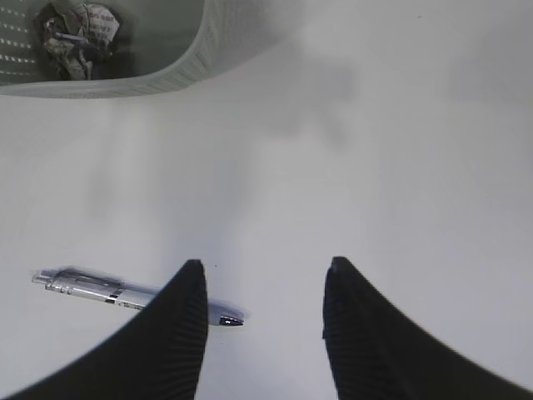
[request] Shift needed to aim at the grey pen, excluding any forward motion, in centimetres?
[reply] Slide 12.8 centimeters to the left and 10.7 centimeters down.
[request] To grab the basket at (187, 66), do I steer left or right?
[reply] I'd say left.
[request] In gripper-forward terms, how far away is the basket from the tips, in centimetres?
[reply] About 10.9 centimeters, forward only.
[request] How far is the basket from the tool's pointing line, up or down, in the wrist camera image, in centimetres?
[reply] I'd say 4.2 centimeters up.
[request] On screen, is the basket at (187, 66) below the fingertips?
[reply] No.
